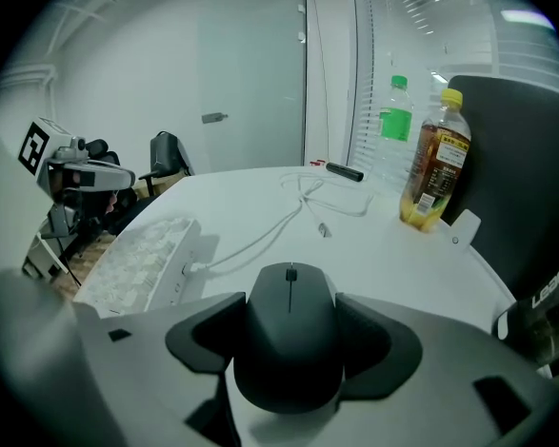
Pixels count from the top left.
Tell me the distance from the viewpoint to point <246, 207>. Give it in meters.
roughly 0.236 m

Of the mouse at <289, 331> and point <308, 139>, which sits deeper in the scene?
point <308, 139>

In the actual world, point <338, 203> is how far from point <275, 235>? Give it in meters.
roughly 0.136 m

